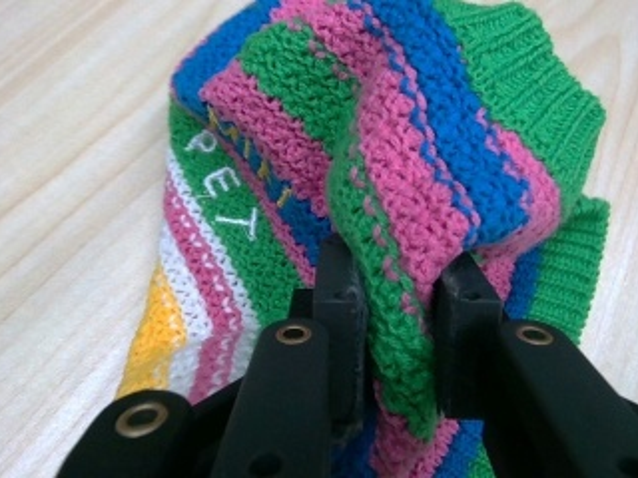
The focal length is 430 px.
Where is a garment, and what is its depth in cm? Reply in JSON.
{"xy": [387, 122], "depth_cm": 8.2}
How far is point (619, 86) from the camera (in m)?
0.169
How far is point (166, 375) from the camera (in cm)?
9.3
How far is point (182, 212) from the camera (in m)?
0.114
